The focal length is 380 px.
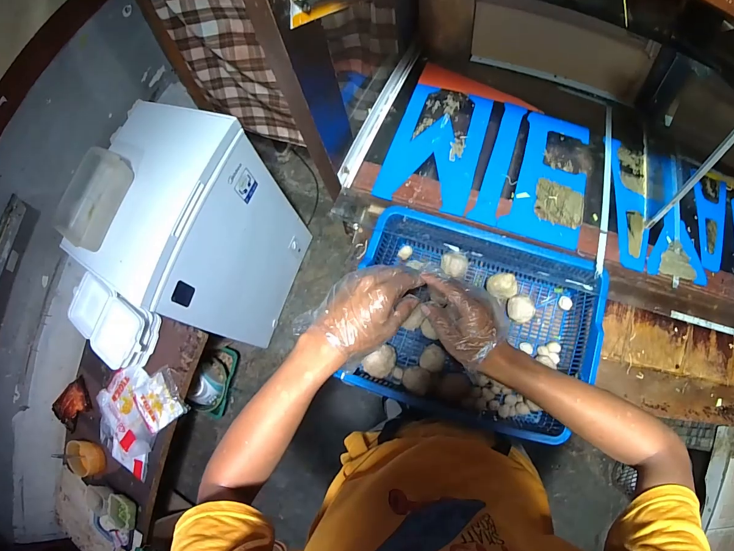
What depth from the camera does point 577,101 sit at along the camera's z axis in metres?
0.629

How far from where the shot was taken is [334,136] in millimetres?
509

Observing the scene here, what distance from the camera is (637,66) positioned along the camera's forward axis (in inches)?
19.07

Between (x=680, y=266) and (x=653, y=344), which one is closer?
(x=680, y=266)

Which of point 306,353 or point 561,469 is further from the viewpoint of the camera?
point 561,469

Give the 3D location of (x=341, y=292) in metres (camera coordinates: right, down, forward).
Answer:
(-0.031, 0.021, 0.453)

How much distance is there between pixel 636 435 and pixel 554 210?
35.8 centimetres

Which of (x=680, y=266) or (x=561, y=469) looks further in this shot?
(x=561, y=469)

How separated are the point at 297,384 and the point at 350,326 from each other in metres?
0.091

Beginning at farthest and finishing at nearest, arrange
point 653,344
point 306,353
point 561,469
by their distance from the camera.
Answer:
point 561,469
point 653,344
point 306,353

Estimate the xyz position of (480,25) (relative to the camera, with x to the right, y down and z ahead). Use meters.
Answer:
(0.207, -0.490, 0.596)

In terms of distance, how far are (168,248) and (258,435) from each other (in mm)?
628

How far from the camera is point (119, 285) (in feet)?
2.799

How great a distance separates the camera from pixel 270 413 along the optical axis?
408 mm

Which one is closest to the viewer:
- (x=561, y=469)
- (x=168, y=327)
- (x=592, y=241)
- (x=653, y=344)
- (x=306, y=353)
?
(x=306, y=353)

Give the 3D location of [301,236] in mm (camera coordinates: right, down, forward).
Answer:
(-277, -157, 1570)

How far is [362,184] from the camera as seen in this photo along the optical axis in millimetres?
594

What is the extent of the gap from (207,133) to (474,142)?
0.701m

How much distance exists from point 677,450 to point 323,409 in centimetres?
124.4

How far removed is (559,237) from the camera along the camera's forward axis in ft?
1.686

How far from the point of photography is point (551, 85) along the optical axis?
2.039 feet

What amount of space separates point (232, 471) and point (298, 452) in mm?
1116

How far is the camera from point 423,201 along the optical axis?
1.859ft
